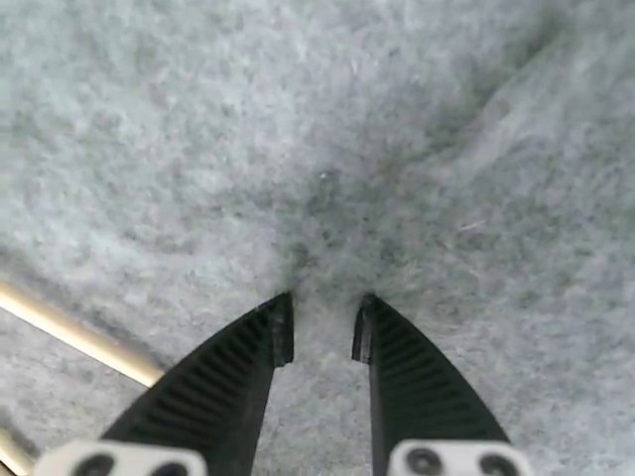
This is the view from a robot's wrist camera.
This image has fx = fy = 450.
What's the camera's distance to the point at x=563, y=179 in millimeters? 100 mm
Along the viewing direction, how far away is the point at x=274, y=52 in millimeters? 90 mm
distance from camera to the point at x=440, y=210 in millimeters? 104 mm
Looking at this photo, is the point at x=149, y=60 or the point at x=491, y=328 farther from where the picture was taken? the point at x=491, y=328
